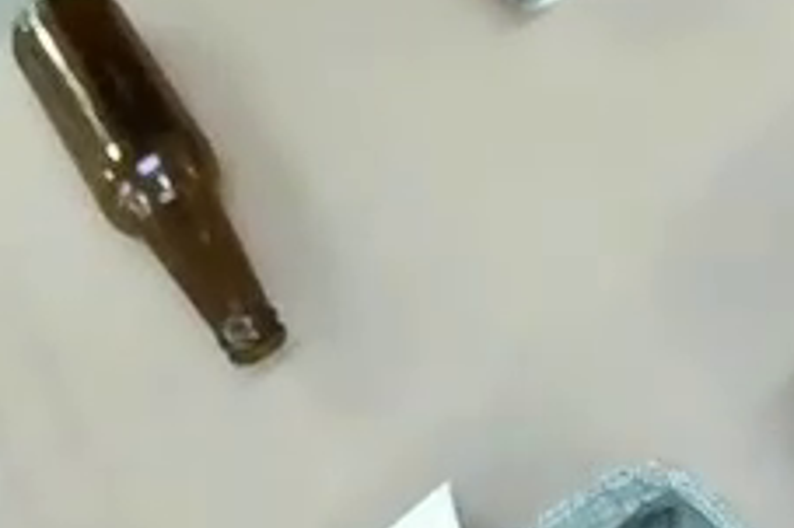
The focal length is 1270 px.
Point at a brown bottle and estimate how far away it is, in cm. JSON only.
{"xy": [145, 155], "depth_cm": 50.8}
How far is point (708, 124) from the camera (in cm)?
48.1
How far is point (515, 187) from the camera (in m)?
0.50
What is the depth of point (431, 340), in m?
0.50
